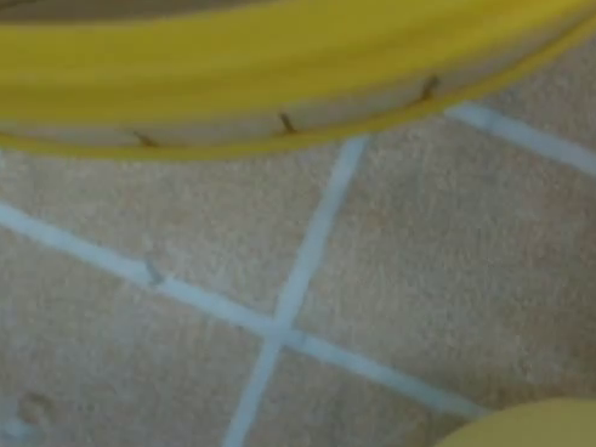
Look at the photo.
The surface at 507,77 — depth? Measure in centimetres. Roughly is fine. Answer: 15 centimetres.
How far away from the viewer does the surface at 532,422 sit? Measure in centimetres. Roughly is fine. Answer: Somewhere near 14 centimetres.
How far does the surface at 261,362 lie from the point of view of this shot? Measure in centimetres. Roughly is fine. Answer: That's 16 centimetres.
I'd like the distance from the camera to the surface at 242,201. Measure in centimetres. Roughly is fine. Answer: Roughly 16 centimetres.
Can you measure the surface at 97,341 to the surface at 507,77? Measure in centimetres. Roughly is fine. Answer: Somewhere around 7 centimetres.
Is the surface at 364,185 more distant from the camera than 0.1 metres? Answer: yes
